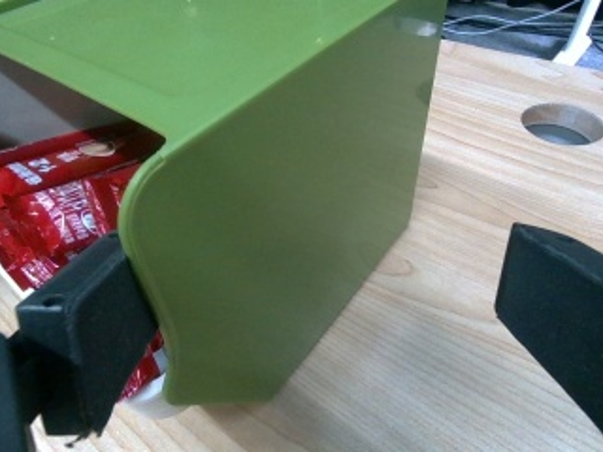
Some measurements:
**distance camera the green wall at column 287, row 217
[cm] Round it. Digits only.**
11

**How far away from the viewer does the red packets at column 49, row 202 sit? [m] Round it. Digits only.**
0.14

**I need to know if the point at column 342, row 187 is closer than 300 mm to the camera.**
Yes.

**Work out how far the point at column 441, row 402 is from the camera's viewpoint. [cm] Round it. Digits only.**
16

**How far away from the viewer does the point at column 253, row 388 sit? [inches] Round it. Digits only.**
6

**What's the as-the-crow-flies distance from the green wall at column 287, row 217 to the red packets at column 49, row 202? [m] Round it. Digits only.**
0.09

